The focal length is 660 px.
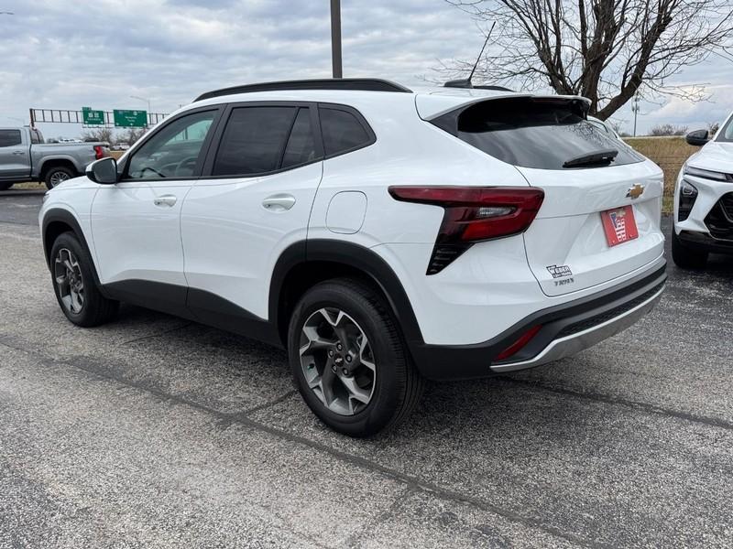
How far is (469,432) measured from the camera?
11.1 feet

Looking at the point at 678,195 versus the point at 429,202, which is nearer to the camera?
the point at 429,202

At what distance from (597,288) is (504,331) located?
57 cm

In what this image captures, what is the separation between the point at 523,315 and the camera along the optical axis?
9.01 ft

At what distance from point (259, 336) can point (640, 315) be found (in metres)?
2.02

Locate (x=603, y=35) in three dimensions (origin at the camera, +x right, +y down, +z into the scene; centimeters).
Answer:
(423, -428, 1178)

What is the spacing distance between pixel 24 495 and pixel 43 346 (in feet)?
7.30

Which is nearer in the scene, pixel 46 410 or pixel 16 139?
pixel 46 410

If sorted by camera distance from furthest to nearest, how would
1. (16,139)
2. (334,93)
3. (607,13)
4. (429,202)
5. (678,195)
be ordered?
(16,139), (607,13), (678,195), (334,93), (429,202)

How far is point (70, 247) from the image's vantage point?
5.08 meters

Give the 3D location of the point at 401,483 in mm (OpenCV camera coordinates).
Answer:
(155, 917, 2891)

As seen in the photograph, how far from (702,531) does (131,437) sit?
8.56 ft

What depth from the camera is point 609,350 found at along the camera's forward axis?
14.8ft

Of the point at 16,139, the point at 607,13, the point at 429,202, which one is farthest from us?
the point at 16,139

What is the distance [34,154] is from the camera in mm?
18078

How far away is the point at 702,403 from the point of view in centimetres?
365

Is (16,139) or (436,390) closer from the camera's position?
(436,390)

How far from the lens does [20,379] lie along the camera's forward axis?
4180mm

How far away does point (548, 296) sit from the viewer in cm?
278

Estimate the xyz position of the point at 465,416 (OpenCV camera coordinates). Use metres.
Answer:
(0.53, 0.77, 3.54)

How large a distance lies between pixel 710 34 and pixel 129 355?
11336mm

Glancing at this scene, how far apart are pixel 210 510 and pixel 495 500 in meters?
1.18

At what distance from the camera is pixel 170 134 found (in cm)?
434
